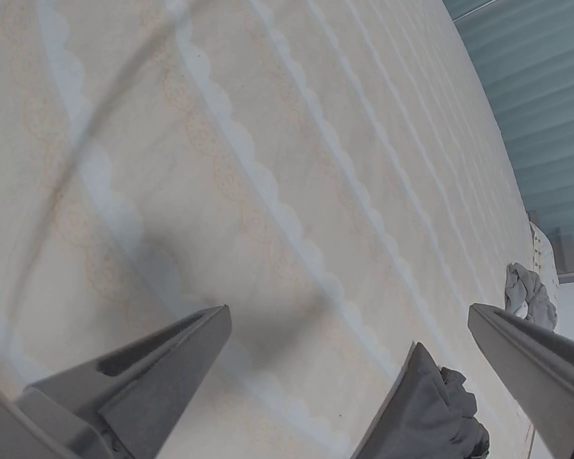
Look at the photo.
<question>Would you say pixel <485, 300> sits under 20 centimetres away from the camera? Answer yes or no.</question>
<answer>No.</answer>
